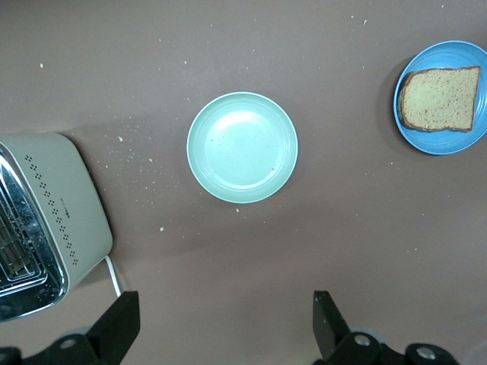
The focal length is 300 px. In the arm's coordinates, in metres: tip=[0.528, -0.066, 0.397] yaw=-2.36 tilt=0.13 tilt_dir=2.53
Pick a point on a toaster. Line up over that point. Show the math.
Toaster: pixel (55, 228)
Spot straight below the gripper: (235, 173)
Offset right in the image ~ -0.247 m
Offset up in the image ~ -0.041 m
Image right, in the arm's axes = (cos(yaw), sin(yaw)) = (cos(-2.36), sin(-2.36)) = (-0.710, -0.704)
Image up, in the arm's axes = (-sin(yaw), cos(yaw)) = (0.704, -0.710)
Move = offset right * image right + offset up * image up = -0.247 * (-0.710, -0.704) + (-0.041) * (0.704, -0.710) = (0.147, 0.203) m
Target = tip + move = (0.528, -0.066) + (0.147, 0.203) = (0.675, 0.137) m
Distance to move = sqrt(0.147**2 + 0.203**2) = 0.251 m
Lined up to begin with (within 0.02 m)? 0.251 >= 0.02, so no
